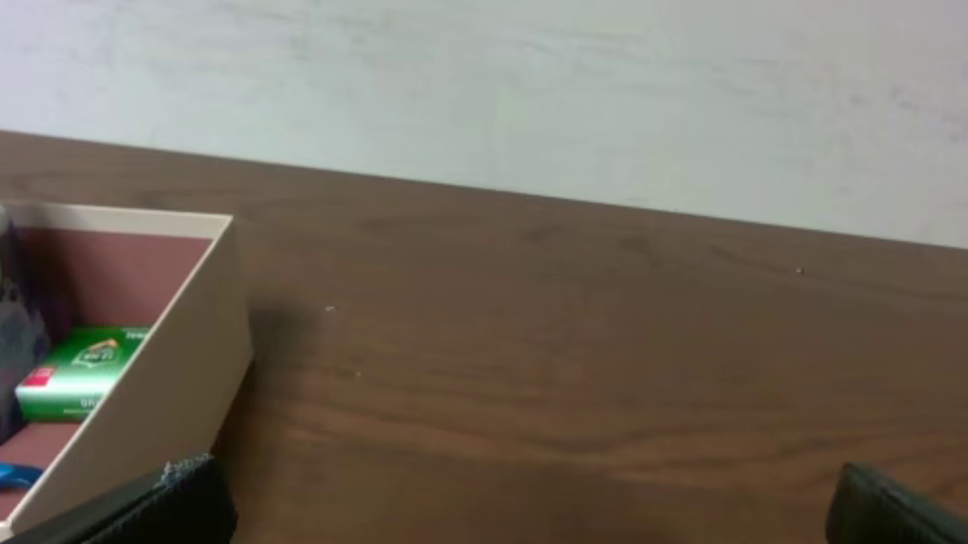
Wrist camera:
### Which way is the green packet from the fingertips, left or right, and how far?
21.7 cm to the left.

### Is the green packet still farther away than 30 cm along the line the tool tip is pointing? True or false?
False.

